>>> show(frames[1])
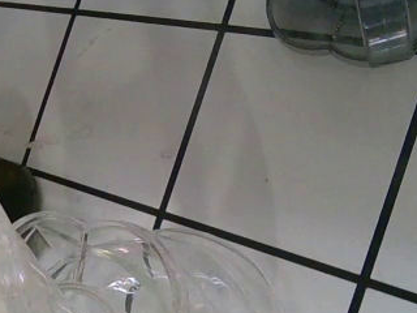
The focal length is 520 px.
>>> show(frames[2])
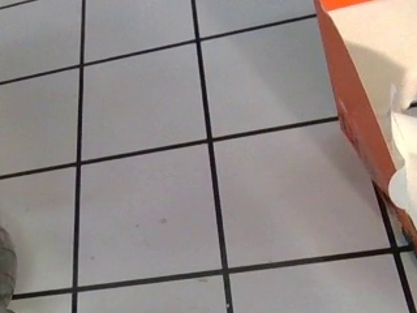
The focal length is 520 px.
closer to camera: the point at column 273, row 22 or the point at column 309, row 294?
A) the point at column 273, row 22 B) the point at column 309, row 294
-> B) the point at column 309, row 294
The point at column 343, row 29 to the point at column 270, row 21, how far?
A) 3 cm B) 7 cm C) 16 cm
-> C) 16 cm
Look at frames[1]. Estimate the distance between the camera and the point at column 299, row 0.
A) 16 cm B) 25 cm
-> B) 25 cm
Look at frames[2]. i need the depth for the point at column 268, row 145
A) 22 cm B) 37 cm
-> B) 37 cm
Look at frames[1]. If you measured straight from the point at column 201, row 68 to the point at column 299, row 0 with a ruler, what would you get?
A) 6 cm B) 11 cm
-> A) 6 cm
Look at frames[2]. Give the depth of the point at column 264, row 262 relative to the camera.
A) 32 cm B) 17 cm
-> A) 32 cm
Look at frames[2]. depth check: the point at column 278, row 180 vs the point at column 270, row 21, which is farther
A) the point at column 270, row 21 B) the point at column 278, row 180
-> A) the point at column 270, row 21
